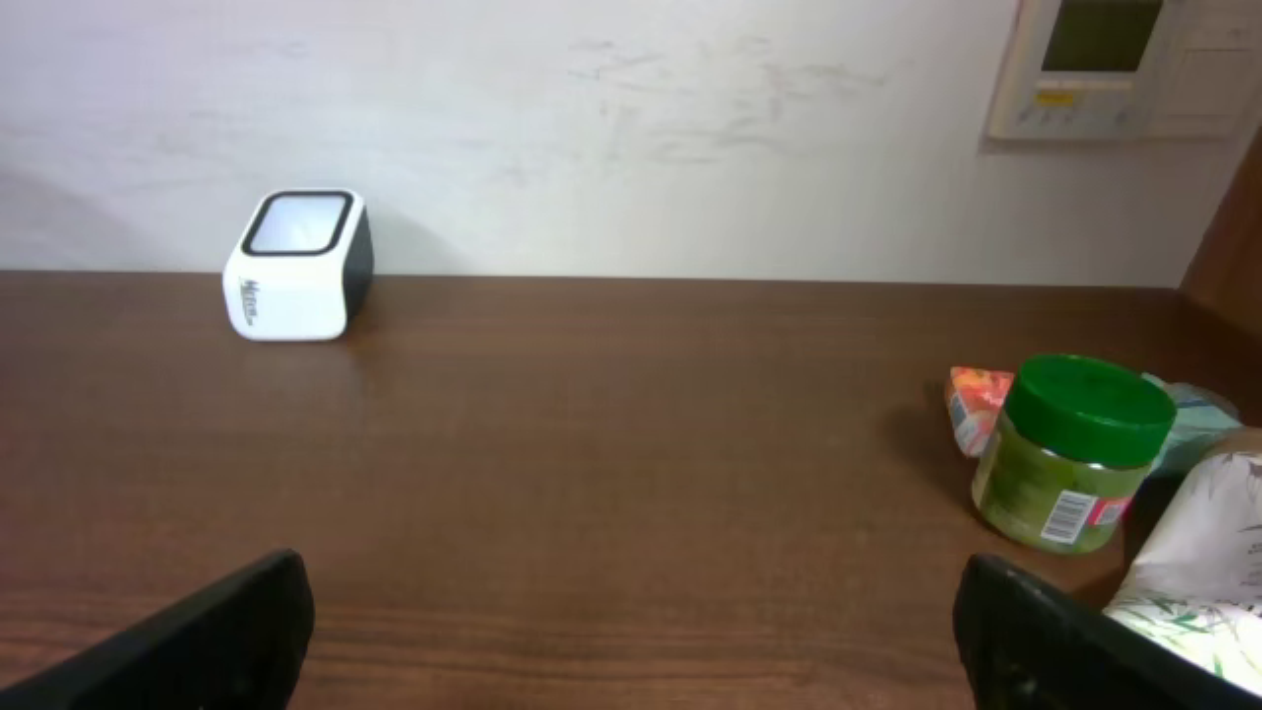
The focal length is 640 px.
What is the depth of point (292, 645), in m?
0.091
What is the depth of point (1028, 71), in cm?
53.4
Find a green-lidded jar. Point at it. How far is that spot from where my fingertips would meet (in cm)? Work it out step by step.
Where the fingertips would meet: at (624, 588), depth: about 9.5 cm
Green-lidded jar: at (1085, 423), depth: about 28.5 cm
Forward = object depth - fingertip depth = 28.5 - 9.5 = 19.0 cm
Right of the fingertips: about 20.7 cm
Down from the fingertips: about -0.4 cm
Distance = sqrt(forward^2 + right^2 + down^2) = sqrt(19.0^2 + 20.7^2 + (-0.4)^2) = 28.1 cm
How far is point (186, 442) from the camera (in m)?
0.400
